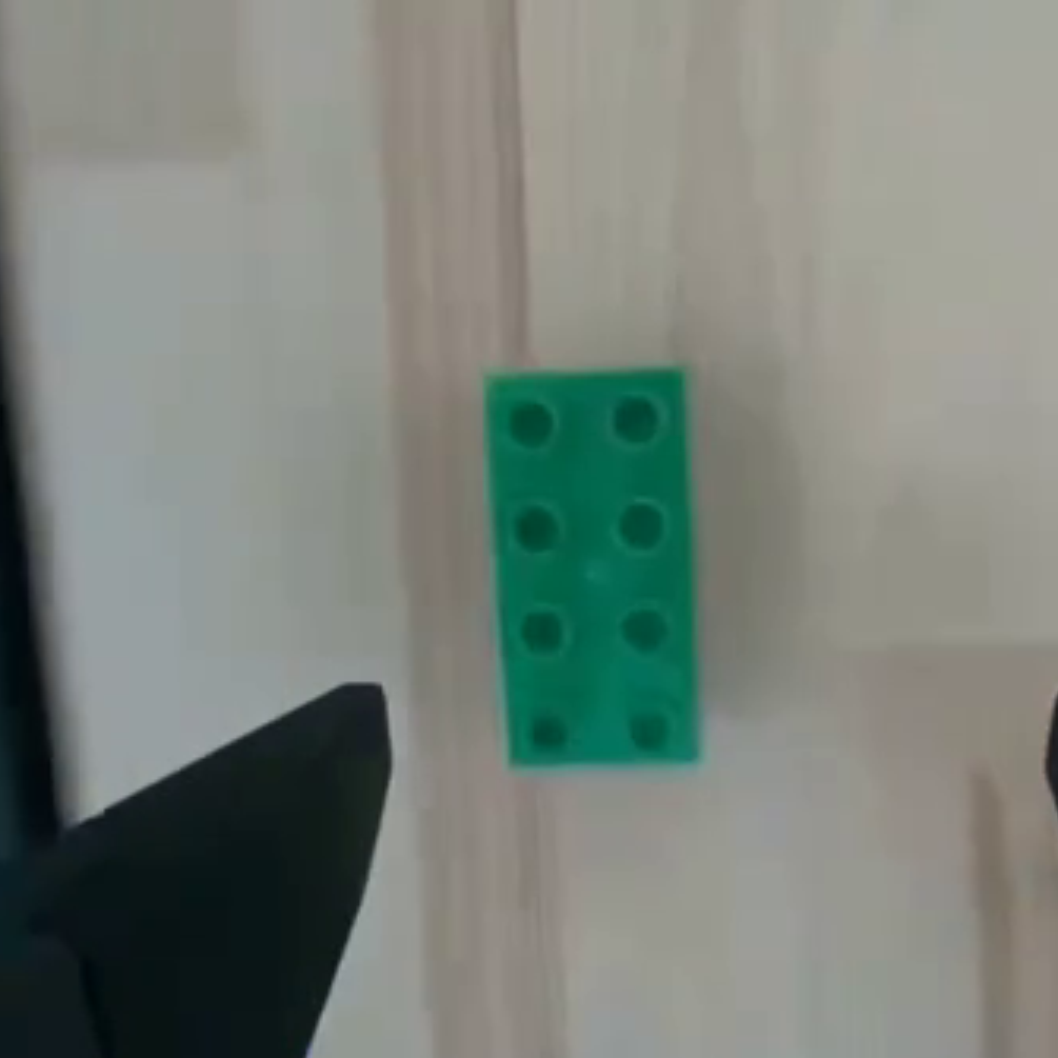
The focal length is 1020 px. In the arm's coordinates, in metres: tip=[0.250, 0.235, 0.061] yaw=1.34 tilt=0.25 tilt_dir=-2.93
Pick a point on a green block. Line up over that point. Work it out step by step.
Green block: at (589, 431)
Going straight down, the gripper lands at: (733, 609)
Error right in the picture ≈ -0.021 m
Error up in the picture ≈ 0.031 m
Picture right, in the arm's axes = (cos(yaw), sin(yaw)) = (cos(1.34), sin(1.34)) = (0.229, 0.973)
Picture up, in the arm's axes = (-sin(yaw), cos(yaw)) = (-0.973, 0.229)
Move = error right · picture right + error up · picture up = -0.021 · (0.229, 0.973) + 0.031 · (-0.973, 0.229) = (-0.035, -0.013) m
Goal = tip + move = (0.250, 0.235) + (-0.035, -0.013) = (0.215, 0.222) m
Distance to move = √((-0.035)² + (-0.013)²) = 0.037 m
Lined up before the move (within 0.02 m)? 0.037 ≥ 0.02, so no
